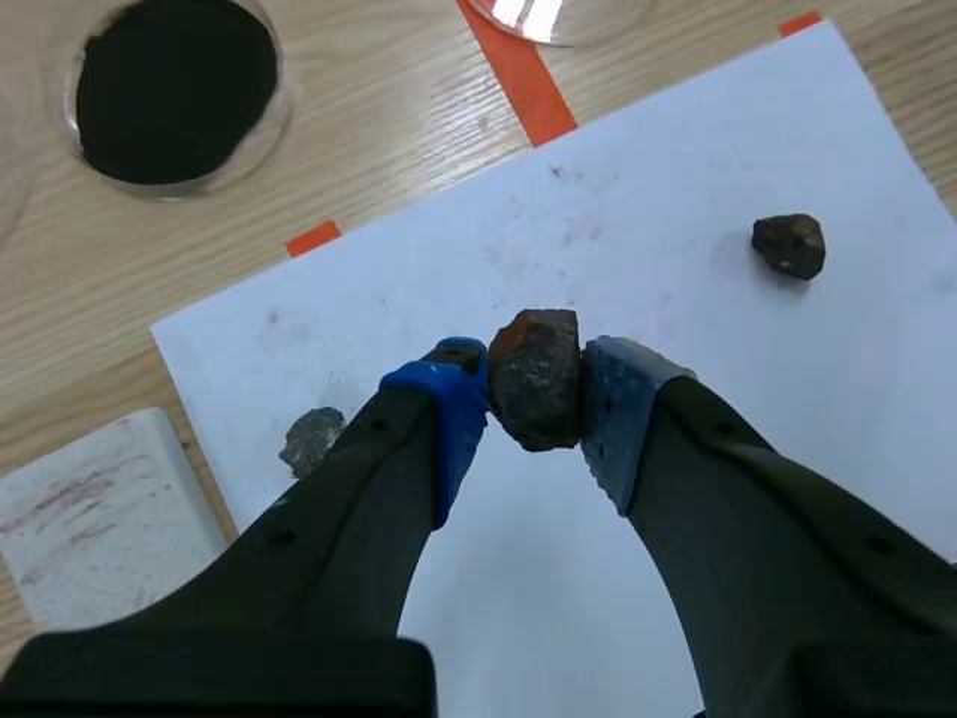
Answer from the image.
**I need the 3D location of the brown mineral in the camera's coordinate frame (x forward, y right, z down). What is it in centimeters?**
(13.3, 1.2, 0.1)

